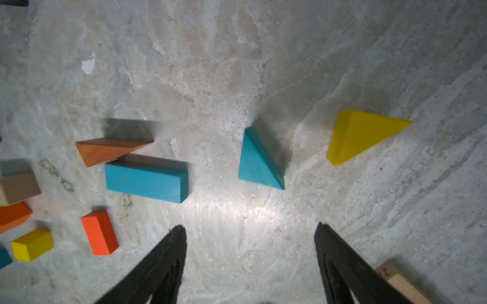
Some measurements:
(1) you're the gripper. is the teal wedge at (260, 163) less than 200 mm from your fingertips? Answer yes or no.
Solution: Yes.
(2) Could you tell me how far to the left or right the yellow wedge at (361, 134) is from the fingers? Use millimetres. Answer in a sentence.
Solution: The side offset from the fingertips to the yellow wedge at (361, 134) works out to 80 mm to the right.
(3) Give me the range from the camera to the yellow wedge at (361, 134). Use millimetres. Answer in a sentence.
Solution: From the look of it, the yellow wedge at (361, 134) is 122 mm from the camera.
